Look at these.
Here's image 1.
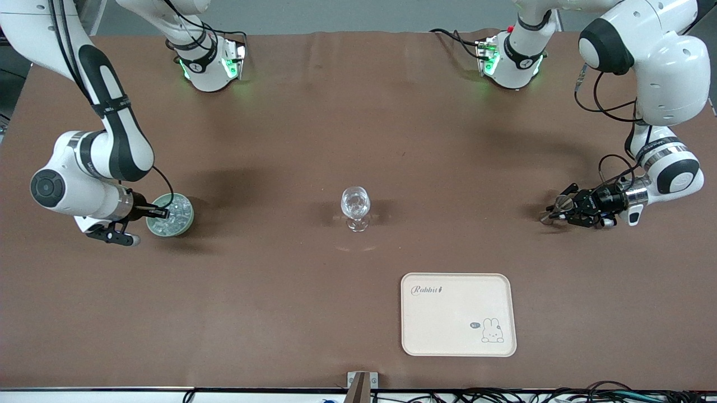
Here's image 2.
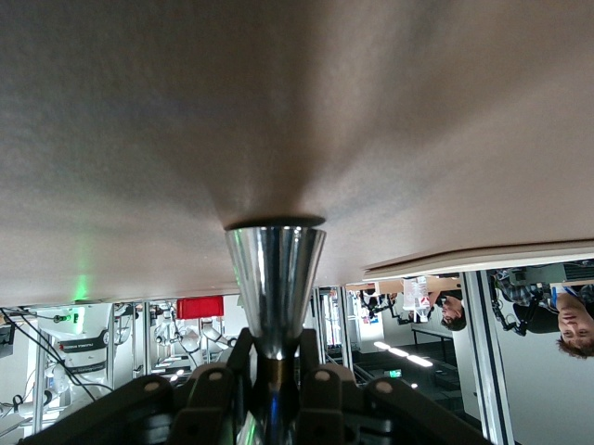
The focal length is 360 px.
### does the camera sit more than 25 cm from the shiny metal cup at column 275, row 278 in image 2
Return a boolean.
False

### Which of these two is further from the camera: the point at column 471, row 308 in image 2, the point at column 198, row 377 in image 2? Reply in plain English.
Comparing the point at column 471, row 308 in image 2 with the point at column 198, row 377 in image 2, the object at greater depth is the point at column 471, row 308 in image 2.

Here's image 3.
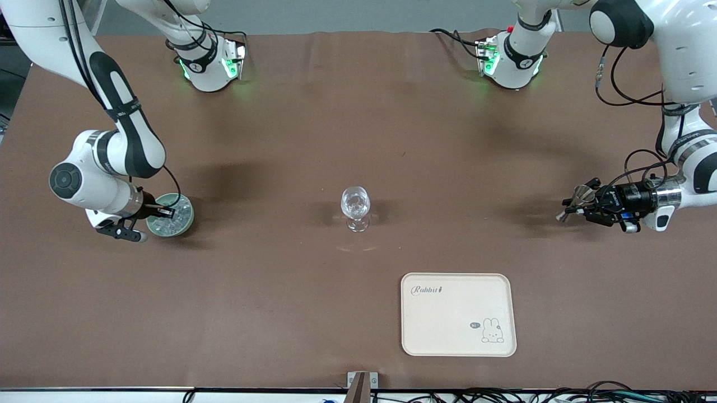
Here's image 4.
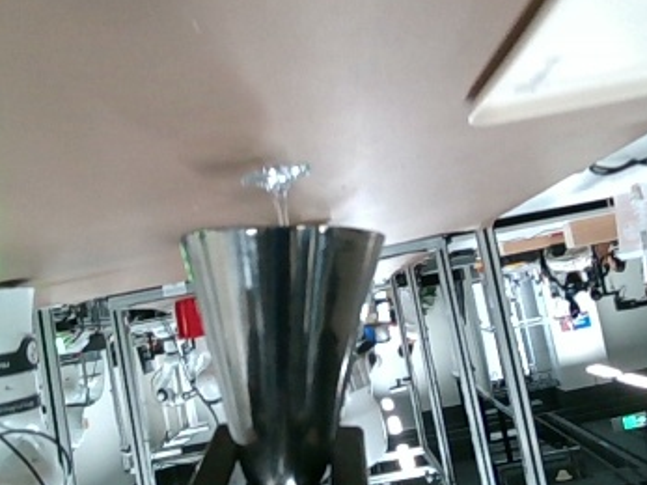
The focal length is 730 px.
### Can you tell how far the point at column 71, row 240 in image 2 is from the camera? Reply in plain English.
From where the picture was taken, the point at column 71, row 240 in image 2 is about 14.2 cm away.

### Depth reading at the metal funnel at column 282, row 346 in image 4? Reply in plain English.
The distance from the camera to the metal funnel at column 282, row 346 in image 4 is 12.6 cm.

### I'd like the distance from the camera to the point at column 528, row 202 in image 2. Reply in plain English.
The point at column 528, row 202 in image 2 lies at roughly 14.1 cm from the camera.

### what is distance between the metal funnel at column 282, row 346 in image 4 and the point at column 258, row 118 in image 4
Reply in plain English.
As the crow flies, the metal funnel at column 282, row 346 in image 4 to the point at column 258, row 118 in image 4 is 38.5 cm.

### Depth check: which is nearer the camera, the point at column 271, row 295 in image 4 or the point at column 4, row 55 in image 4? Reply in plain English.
The point at column 271, row 295 in image 4 and the point at column 4, row 55 in image 4 differ in depth, and the closer of them is the point at column 271, row 295 in image 4.

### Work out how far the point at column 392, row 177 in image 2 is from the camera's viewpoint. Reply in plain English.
The z-distance from the camera to the point at column 392, row 177 in image 2 is 9.3 cm.

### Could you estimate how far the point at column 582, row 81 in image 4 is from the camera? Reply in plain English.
Along the camera's viewing axis, the point at column 582, row 81 in image 4 is 55.1 cm out.

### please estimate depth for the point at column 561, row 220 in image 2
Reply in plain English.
Seen from the camera, the point at column 561, row 220 in image 2 lies at a depth of 19.6 cm.

